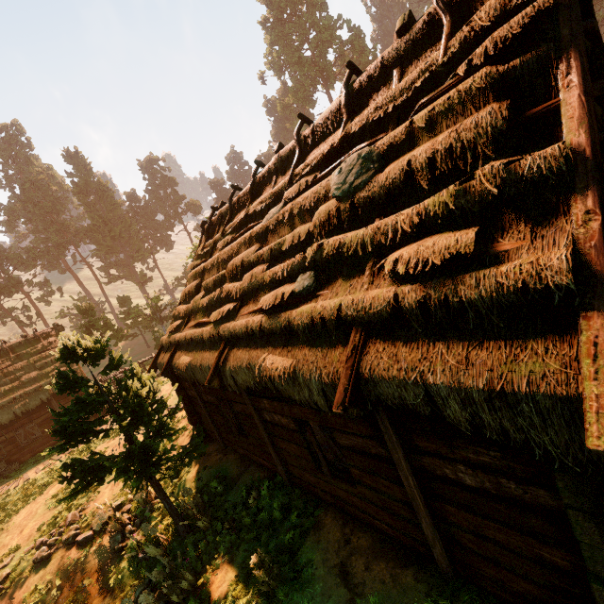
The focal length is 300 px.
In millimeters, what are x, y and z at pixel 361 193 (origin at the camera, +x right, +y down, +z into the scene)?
(892, -1609, 4496)

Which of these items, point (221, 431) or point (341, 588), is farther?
point (221, 431)

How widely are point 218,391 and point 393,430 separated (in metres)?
5.93

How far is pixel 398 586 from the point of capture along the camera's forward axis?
446 cm

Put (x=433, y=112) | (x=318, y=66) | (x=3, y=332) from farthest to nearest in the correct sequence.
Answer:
(x=3, y=332)
(x=318, y=66)
(x=433, y=112)

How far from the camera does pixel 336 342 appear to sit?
13.1 feet

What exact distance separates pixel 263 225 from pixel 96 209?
63924 mm

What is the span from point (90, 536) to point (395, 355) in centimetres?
1317

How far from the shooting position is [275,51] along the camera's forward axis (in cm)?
5156

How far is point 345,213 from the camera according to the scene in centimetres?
474

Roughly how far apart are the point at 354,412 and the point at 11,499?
20.7 meters

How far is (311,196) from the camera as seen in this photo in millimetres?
5816

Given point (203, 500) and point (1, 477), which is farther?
point (1, 477)

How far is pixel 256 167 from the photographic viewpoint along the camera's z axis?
948cm

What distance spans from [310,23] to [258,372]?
6428 centimetres

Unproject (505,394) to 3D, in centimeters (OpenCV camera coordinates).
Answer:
(154, 70, 229)

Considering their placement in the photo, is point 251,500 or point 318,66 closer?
point 251,500

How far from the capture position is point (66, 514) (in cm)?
1180

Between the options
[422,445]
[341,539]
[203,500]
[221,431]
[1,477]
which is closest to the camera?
[422,445]

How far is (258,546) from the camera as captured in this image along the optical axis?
6504 mm

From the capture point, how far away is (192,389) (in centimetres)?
1060

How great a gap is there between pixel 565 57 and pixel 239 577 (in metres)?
9.32

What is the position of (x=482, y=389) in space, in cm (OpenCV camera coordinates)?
(144, 70, 241)
